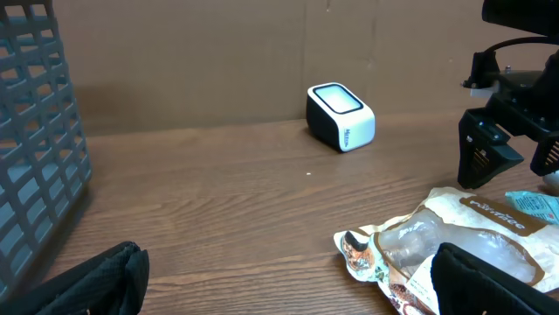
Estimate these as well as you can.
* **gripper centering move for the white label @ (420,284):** 4.7 inches right, then 5.1 inches down
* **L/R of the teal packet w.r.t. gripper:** right
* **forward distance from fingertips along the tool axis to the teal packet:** 7.9 inches
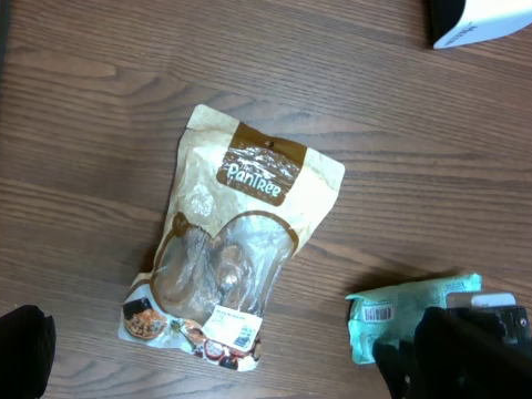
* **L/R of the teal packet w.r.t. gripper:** right
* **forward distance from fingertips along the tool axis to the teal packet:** 7.8 inches
